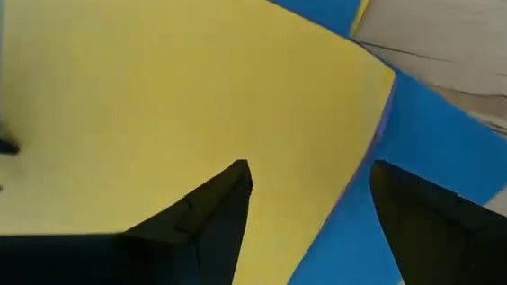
finger-to-yellow sheet located at (171, 78) gap (centimetres) = 10.3
